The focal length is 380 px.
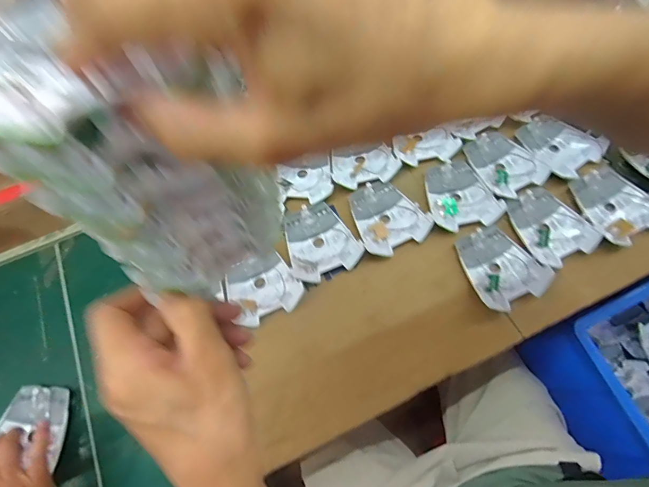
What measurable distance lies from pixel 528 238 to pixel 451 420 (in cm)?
32.7

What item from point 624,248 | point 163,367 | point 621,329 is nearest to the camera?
point 163,367

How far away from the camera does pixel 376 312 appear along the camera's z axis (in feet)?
1.666

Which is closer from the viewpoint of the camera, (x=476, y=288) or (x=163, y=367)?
(x=163, y=367)

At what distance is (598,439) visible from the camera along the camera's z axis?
561mm

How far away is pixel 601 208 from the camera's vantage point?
54.4cm

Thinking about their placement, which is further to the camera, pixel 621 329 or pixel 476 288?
pixel 621 329

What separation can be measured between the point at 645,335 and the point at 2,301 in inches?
41.92

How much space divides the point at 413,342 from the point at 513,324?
5.10 inches

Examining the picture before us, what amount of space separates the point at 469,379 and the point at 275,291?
383mm

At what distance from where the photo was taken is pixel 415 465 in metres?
0.545

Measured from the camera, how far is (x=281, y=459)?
0.439 m

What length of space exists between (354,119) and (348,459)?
1.873 ft

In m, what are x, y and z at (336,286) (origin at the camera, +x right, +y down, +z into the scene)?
(0.016, 0.059, 0.516)

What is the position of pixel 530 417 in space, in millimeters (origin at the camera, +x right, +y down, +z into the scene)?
(327, 276, 605)

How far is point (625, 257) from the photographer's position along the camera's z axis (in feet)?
1.689

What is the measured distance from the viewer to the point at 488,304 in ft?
1.594

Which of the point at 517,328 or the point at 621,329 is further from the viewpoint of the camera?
the point at 621,329

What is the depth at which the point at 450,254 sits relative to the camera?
1.709 ft

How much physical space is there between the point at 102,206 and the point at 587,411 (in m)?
0.689

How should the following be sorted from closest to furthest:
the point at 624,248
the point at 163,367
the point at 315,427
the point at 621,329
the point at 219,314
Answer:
the point at 163,367 < the point at 219,314 < the point at 315,427 < the point at 624,248 < the point at 621,329

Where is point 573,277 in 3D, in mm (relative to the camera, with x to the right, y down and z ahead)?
(338, 47, 516)

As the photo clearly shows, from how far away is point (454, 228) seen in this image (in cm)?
52.8
